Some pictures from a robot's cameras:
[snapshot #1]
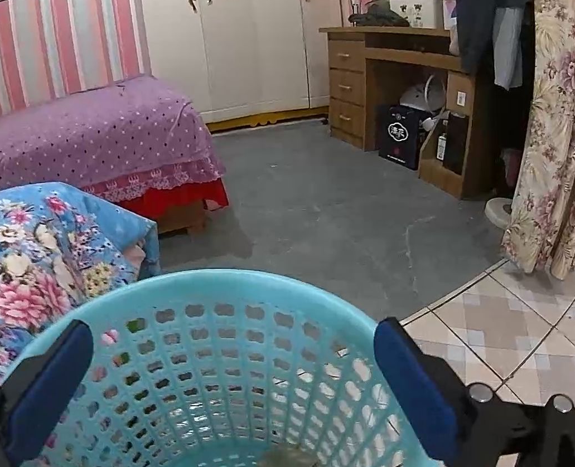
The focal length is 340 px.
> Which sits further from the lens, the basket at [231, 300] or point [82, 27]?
Point [82, 27].
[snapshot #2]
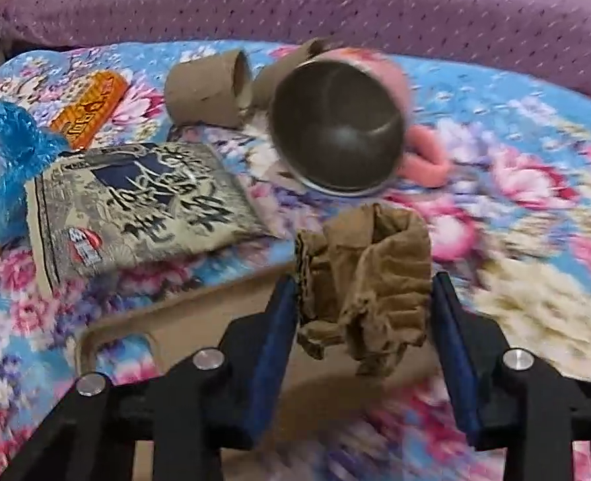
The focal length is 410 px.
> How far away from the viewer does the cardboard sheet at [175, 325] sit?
6.8 inches.
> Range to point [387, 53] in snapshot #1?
60.8 inches.
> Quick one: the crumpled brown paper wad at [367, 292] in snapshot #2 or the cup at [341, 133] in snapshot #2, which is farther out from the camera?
The cup.
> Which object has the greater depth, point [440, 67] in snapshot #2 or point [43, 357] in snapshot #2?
Point [440, 67] in snapshot #2.
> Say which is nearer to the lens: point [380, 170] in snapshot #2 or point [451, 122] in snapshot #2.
Point [380, 170] in snapshot #2.
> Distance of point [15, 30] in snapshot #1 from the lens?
69.2 inches.
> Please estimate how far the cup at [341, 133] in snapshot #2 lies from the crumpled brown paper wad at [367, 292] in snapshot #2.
6.2 inches.
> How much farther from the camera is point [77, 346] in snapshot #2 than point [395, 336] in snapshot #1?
2.3 inches.
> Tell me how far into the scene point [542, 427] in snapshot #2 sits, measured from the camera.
2.2 inches.
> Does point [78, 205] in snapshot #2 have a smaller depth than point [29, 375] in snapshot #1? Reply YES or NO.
NO.
